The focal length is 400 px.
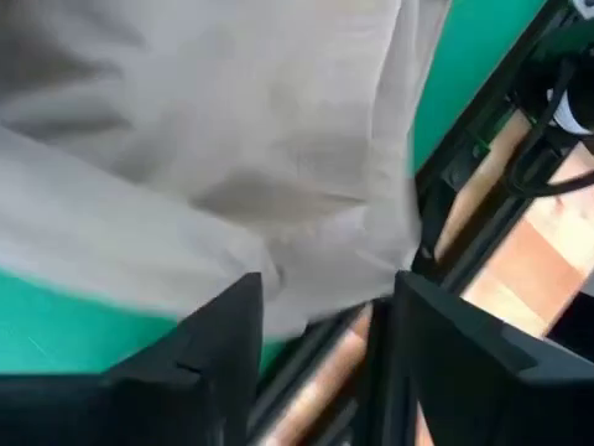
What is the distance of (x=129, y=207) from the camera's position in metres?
0.217

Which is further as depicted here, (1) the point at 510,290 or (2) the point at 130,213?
(1) the point at 510,290

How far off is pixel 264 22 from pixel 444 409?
7.84 inches

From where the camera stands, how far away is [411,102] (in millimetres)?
234

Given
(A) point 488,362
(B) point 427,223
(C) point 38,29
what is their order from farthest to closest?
(B) point 427,223 > (C) point 38,29 > (A) point 488,362

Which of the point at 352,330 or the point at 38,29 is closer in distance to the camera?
the point at 38,29

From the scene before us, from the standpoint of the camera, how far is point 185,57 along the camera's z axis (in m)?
0.207

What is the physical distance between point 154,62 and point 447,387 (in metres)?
0.196

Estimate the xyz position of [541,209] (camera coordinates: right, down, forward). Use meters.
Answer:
(0.184, -0.010, 0.301)

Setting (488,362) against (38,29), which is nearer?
(488,362)

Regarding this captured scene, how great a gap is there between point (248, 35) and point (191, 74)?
0.037 metres

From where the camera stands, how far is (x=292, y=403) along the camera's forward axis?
26.8 cm

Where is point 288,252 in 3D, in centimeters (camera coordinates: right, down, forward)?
(-0.5, 1.7, 23.6)

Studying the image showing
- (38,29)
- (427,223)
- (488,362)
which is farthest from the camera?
(427,223)

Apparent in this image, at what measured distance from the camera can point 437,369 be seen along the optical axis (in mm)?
87

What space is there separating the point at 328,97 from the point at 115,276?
157 millimetres

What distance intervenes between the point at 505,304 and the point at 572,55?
178 millimetres

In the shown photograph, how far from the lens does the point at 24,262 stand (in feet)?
0.700

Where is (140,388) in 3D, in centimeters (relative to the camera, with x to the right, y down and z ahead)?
(-1.5, 1.6, 3.8)

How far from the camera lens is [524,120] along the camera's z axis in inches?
10.49

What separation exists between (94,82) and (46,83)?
0.022m

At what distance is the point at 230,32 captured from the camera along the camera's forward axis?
0.686 feet

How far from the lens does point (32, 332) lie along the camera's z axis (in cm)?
22.3
